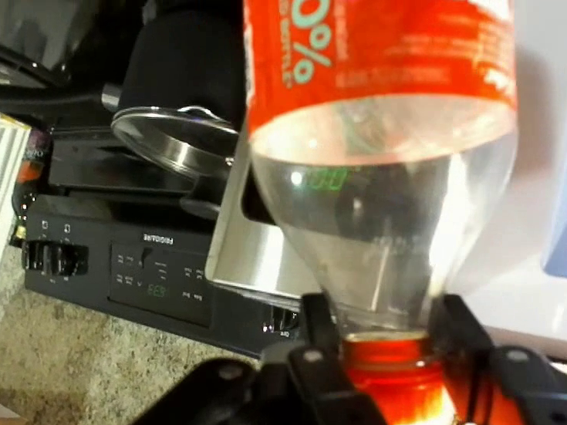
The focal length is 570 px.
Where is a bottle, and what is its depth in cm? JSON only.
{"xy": [381, 120], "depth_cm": 13.5}
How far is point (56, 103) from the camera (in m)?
0.532
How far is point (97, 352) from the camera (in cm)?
102.8
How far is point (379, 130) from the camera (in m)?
0.136
